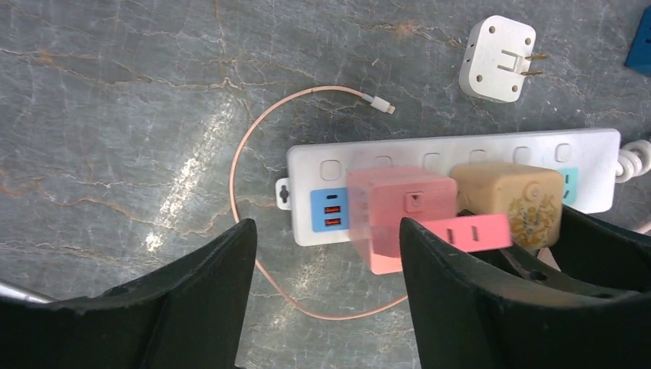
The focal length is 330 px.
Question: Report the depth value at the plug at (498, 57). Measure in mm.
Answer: 277 millimeters

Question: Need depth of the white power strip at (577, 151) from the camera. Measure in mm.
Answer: 292 millimeters

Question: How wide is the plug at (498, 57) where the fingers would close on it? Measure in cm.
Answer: 5.8 centimeters

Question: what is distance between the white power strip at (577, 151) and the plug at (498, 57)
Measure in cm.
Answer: 11.1 centimeters

